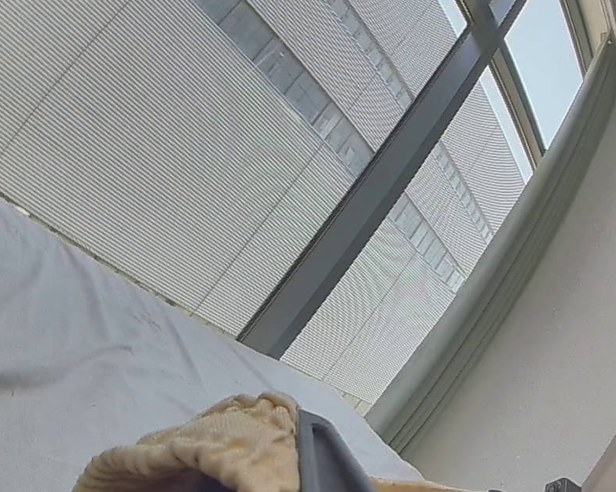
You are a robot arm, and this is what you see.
From the camera's point of view, is point (605,151) or point (134,409) farther away?
point (605,151)
From this vantage point, how far off is point (513,130)? Answer in meters.
1.92
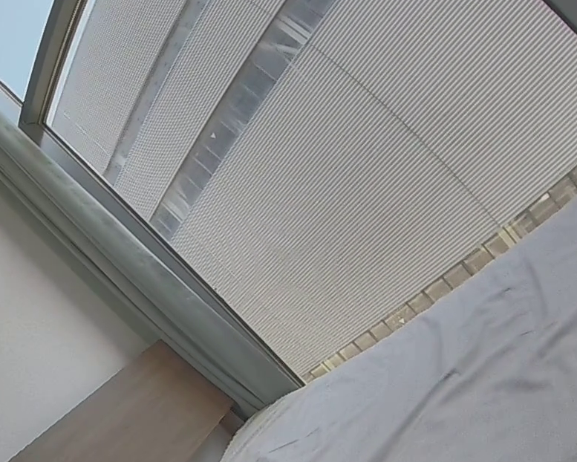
From the camera's point of view, is point (243,428) or point (504,366) farther away?
point (243,428)
From this vantage point, how far off is point (321,81)? Answer in meters.
1.14
